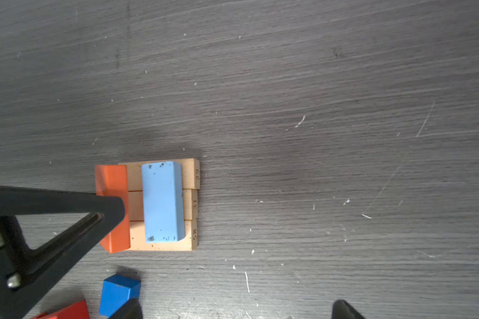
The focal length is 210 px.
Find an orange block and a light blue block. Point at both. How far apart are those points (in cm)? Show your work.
Orange block: at (111, 175), depth ~ 15.6 cm
Light blue block: at (162, 175), depth ~ 17.2 cm
Gap in the image plane ~ 3.1 cm
Depth gap = 17.2 - 15.6 = 1.6 cm
Total distance = sqrt(gap in the image plane**2 + depth gap**2) = sqrt(3.1**2 + 1.6**2) = 3.5 cm
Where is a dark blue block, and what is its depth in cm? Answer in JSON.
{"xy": [120, 287], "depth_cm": 19.4}
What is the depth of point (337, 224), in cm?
17.1
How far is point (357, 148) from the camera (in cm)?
16.9
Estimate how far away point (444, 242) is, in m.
0.156
